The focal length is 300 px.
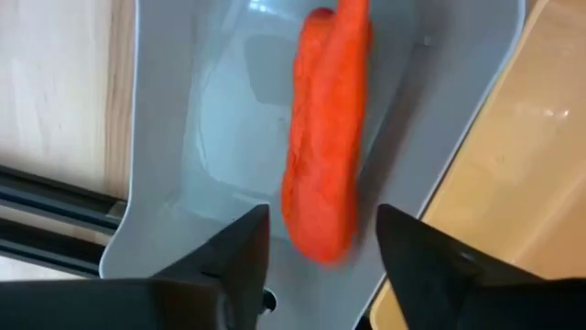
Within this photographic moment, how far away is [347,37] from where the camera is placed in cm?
11.6

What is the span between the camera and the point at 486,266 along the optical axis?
0.062m

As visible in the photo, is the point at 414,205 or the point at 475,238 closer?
the point at 414,205

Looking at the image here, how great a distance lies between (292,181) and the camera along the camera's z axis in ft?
0.499

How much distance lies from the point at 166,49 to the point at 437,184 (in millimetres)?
145

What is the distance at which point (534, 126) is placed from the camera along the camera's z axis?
0.186m

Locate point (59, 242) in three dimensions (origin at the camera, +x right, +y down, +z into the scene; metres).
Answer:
(-0.196, 0.061, 0.243)

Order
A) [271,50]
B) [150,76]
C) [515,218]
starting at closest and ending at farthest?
1. [150,76]
2. [271,50]
3. [515,218]

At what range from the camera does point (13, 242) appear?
0.239m

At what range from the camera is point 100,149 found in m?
0.218

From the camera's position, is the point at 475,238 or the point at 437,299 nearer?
the point at 437,299

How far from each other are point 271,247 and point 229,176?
66mm

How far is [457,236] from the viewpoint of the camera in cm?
22.6

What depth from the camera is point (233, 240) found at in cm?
7.6

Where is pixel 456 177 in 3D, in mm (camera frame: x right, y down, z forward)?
(111, 6, 204)

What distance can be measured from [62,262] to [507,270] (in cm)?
30.4

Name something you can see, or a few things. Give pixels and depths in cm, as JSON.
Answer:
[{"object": "grey bin", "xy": [183, 137], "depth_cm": 20.1}]

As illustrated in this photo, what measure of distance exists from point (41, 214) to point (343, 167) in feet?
0.790
